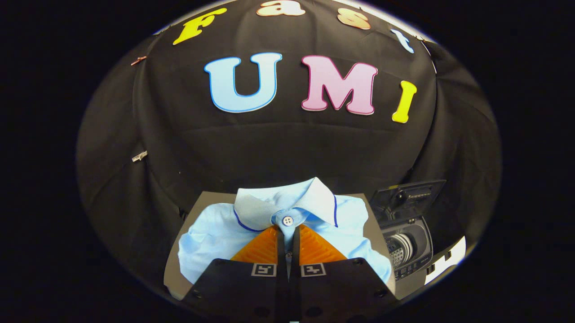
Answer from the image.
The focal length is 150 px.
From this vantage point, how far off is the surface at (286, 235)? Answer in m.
0.119 metres.

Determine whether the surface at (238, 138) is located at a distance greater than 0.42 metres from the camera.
Yes.

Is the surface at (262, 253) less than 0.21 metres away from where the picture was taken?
Yes.

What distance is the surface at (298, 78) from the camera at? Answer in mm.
487 millimetres.

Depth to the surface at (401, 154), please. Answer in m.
0.750 metres.

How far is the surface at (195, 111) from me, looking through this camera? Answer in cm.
50.1 centimetres.

